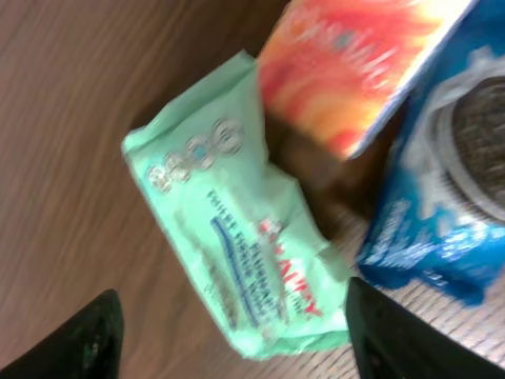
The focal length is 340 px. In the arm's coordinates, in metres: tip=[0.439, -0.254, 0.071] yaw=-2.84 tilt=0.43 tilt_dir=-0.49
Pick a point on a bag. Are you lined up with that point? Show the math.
Bag: at (473, 182)
Spot straight below the gripper: (262, 255)
Error right in the picture ≈ 0.071 m
Error up in the picture ≈ 0.034 m
Picture right, in the arm's axes = (cos(yaw), sin(yaw)) = (cos(-2.84), sin(-2.84)) = (-0.955, -0.297)
Picture up, in the arm's axes = (-sin(yaw), cos(yaw)) = (0.297, -0.955)
Move = error right × picture right + error up × picture up = 0.071 × (-0.955, -0.297) + 0.034 × (0.297, -0.955) = (-0.058, -0.054) m
Goal = tip + move = (0.439, -0.254) + (-0.058, -0.054) = (0.381, -0.308) m
Length of the move = √((-0.058)² + (-0.054)²) = 0.079 m
Lined up (within 0.02 m)? 0.079 ≥ 0.02, so no
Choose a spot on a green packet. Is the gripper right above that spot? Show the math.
Green packet: at (267, 273)
Spot straight below the gripper: (262, 255)
Error right in the picture ≈ 0.003 m
Error up in the picture ≈ -0.008 m
Picture right, in the arm's axes = (cos(yaw), sin(yaw)) = (cos(-2.84), sin(-2.84)) = (-0.955, -0.297)
Picture up, in the arm's axes = (-sin(yaw), cos(yaw)) = (0.297, -0.955)
Move = error right × picture right + error up × picture up = 0.003 × (-0.955, -0.297) + (-0.008) × (0.297, -0.955) = (-0.005, 0.007) m
Goal = tip + move = (0.439, -0.254) + (-0.005, 0.007) = (0.434, -0.247) m
Length of the move = √((-0.005)² + 0.007²) = 0.009 m
Lined up (within 0.02 m)? 0.009 < 0.02, so yes
